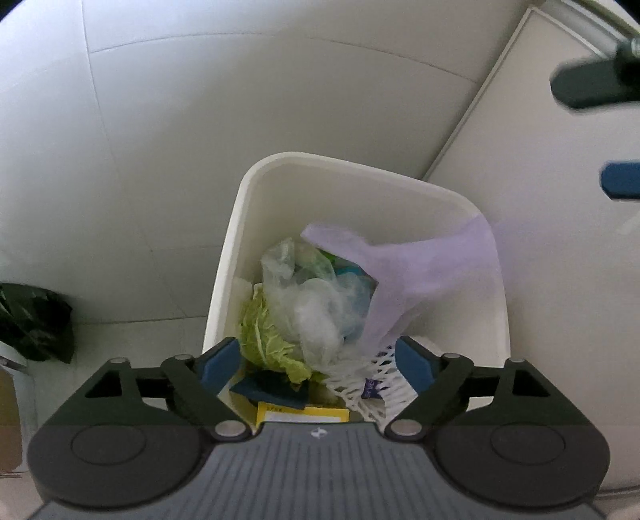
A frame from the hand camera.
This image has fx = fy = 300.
<question>How much extra depth does pixel (509,215) have over the white cabinet panel at (561,261)?</question>
<answer>The depth of pixel (509,215) minus the depth of the white cabinet panel at (561,261) comes out to 4.3 cm.</answer>
<question>Could you estimate how far pixel (415,156) is from the camera?</question>
<answer>The depth at pixel (415,156) is 28.0 cm.</answer>
<question>For this image, determine the depth of pixel (451,79).</question>
<answer>Seen from the camera, pixel (451,79) lies at a depth of 19.7 cm.</answer>
<question>Of pixel (109,333) and pixel (99,94), which lies nearer to the camera?</question>
<answer>Of pixel (109,333) and pixel (99,94), nearest the camera position is pixel (99,94).</answer>
